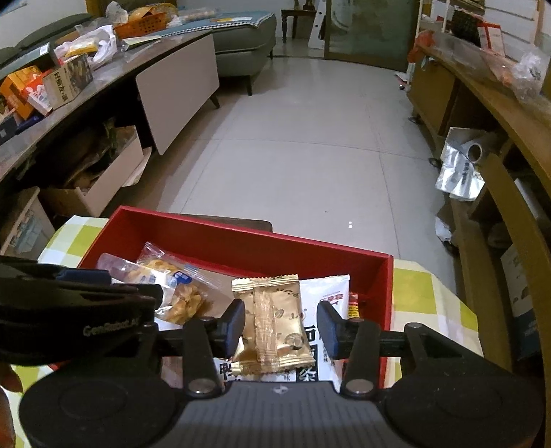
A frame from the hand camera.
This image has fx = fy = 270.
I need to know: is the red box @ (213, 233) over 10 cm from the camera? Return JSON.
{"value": true}

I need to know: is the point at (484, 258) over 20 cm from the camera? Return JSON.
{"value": true}

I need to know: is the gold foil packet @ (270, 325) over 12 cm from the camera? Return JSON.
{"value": true}

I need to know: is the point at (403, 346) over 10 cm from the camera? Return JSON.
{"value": false}

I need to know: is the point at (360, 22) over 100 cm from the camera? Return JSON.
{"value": true}

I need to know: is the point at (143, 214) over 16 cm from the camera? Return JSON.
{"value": true}

